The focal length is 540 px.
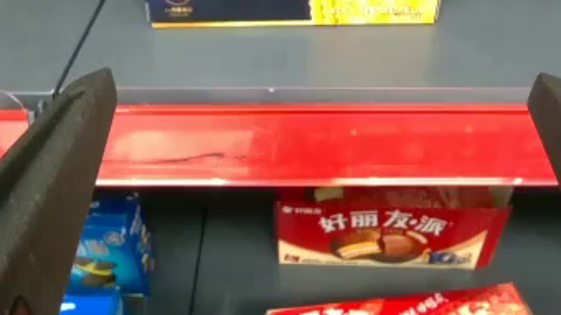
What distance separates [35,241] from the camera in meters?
0.08

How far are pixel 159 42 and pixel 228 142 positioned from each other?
72 mm

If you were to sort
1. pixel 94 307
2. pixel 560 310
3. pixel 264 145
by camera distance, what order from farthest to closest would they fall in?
pixel 560 310 > pixel 94 307 > pixel 264 145

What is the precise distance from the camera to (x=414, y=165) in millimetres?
256

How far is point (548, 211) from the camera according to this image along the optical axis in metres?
0.69

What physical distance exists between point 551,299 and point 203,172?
516 millimetres

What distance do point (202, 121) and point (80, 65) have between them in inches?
2.94

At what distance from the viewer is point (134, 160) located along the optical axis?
263 millimetres

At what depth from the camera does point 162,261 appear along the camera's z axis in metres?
0.66

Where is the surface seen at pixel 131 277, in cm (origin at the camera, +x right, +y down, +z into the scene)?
(-16.3, 13.1, 60.8)

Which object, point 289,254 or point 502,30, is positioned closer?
point 502,30

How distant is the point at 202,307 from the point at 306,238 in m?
0.14

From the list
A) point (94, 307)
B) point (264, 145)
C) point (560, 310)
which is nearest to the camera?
point (264, 145)

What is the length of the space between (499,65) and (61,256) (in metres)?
0.23

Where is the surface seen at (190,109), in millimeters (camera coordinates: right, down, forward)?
(-41, -22, 249)

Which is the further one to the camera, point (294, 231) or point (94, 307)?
point (294, 231)

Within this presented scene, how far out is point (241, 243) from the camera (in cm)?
67.8

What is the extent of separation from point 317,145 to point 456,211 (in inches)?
15.07

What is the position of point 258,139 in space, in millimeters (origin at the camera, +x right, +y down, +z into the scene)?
(-10, -9, 254)

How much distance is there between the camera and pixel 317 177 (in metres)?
0.26

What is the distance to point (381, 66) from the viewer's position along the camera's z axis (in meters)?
0.26

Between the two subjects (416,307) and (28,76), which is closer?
(28,76)

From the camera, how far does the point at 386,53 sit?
0.27 meters
